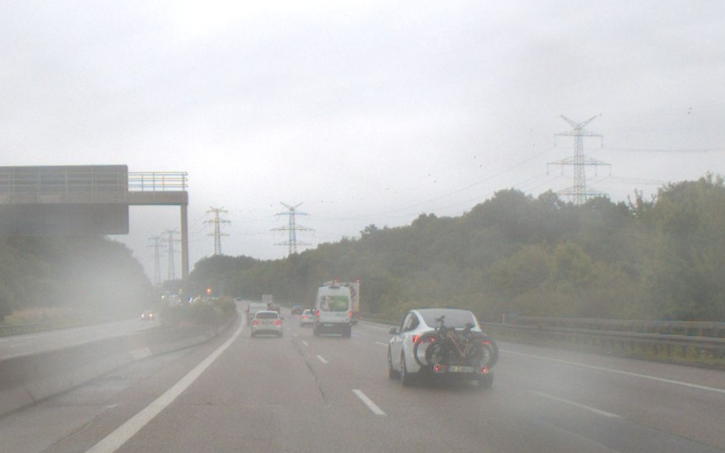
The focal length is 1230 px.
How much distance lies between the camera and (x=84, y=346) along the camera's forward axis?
27.0 meters

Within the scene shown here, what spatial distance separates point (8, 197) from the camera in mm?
63545

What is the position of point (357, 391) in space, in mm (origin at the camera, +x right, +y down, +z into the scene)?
(-95, 3102, 24147)

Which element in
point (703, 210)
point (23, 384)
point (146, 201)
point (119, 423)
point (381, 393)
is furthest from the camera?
point (146, 201)

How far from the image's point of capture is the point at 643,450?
1410cm

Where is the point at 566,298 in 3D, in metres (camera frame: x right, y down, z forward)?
(12.00, 4.05, 73.19)

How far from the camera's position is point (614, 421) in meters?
17.7

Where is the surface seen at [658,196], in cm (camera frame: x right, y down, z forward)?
(1597, -152, 6768)

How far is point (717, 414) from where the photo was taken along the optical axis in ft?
62.3

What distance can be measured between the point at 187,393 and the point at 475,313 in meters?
5.73

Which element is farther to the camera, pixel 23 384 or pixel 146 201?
pixel 146 201

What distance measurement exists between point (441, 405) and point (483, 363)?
44.6 inches

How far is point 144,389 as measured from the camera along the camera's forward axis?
970 inches

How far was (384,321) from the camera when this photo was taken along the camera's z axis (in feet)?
77.9

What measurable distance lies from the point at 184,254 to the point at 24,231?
29.0 ft

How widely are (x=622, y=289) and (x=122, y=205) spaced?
2937 centimetres

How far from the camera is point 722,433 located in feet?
53.1

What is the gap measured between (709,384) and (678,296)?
2783 centimetres

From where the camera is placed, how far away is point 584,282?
260 ft

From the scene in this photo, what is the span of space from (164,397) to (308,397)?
2.66m

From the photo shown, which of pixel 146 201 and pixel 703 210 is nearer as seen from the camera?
pixel 703 210

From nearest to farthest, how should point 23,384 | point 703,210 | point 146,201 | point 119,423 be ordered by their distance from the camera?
point 119,423, point 23,384, point 703,210, point 146,201

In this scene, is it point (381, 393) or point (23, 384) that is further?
point (381, 393)
